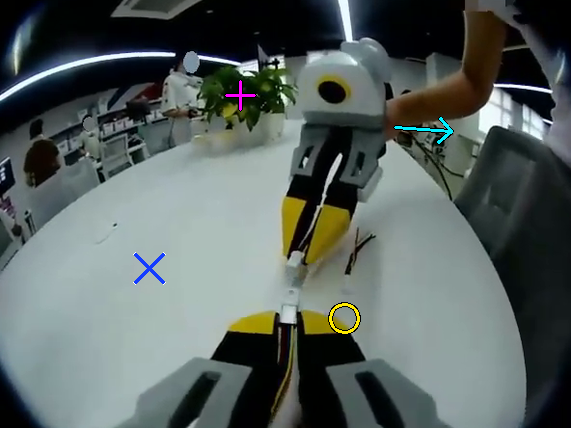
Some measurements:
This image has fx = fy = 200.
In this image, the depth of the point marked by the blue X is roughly 19 cm.
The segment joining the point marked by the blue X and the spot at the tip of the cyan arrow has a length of 422 cm.
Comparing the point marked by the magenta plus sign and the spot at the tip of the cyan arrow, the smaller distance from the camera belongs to the point marked by the magenta plus sign.
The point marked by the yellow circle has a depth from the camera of 14 cm.
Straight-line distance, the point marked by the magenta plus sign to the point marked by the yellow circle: 67 cm.
